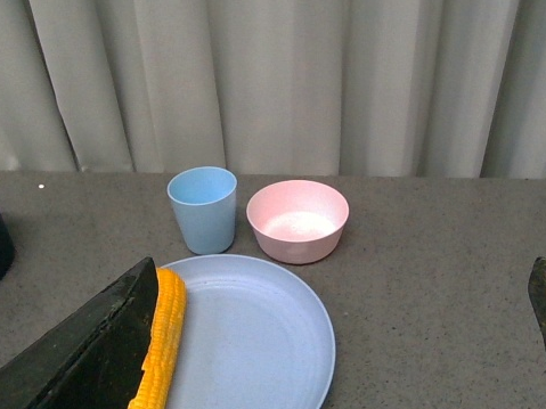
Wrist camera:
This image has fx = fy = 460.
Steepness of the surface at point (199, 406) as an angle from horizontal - 2 deg
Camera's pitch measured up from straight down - 55 deg
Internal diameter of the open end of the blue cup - 7.0 cm
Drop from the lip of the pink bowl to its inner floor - 4.3 cm
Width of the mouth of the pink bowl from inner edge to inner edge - 11.1 cm
